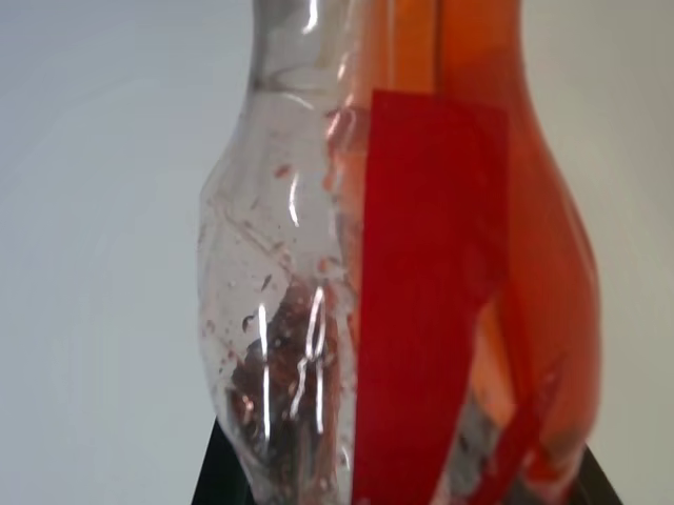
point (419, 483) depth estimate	6.3 cm
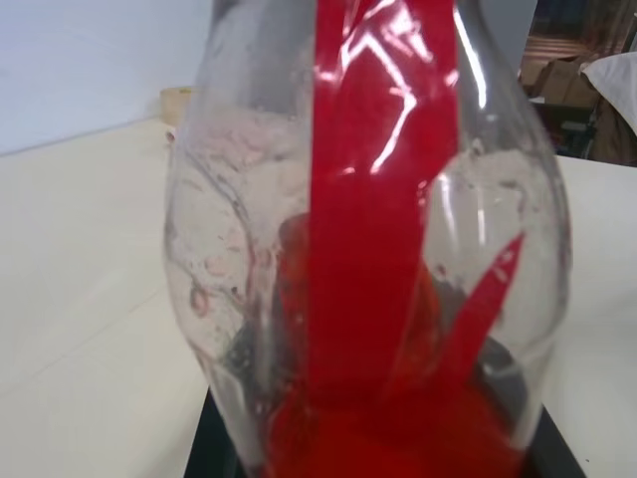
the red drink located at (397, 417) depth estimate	5.6 cm
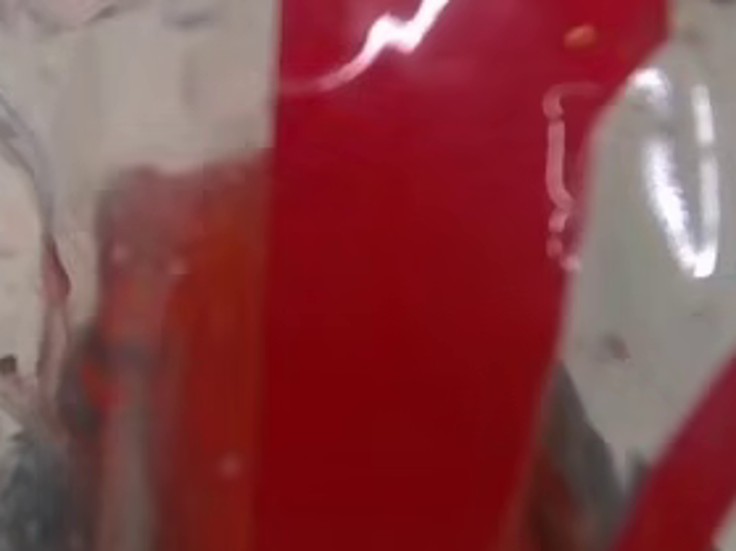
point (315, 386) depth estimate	7.7 cm
